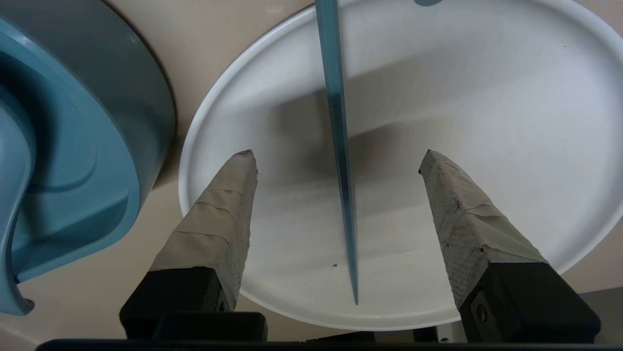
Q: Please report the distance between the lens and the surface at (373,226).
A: 8.1 inches
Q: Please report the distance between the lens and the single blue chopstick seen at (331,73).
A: 5.5 inches
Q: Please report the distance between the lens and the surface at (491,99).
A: 5.9 inches
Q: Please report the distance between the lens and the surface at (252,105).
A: 5.9 inches
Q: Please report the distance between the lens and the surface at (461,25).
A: 5.0 inches
